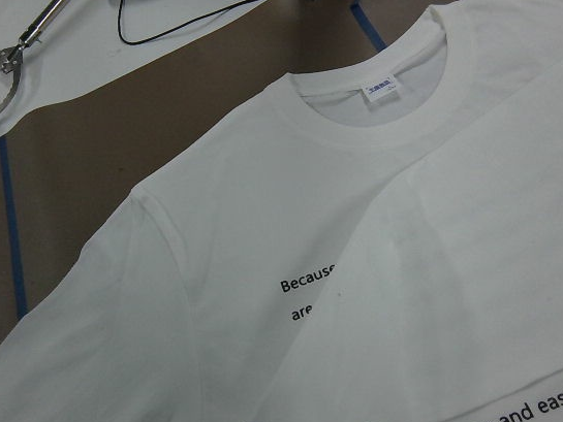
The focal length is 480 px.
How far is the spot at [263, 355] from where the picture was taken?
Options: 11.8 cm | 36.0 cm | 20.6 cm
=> 36.0 cm
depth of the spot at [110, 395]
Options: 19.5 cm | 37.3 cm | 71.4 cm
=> 37.3 cm
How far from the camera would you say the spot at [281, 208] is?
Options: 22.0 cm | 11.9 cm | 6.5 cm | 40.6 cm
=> 40.6 cm
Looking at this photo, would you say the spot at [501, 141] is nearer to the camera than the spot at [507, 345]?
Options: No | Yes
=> No
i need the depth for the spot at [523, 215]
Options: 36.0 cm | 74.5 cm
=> 36.0 cm
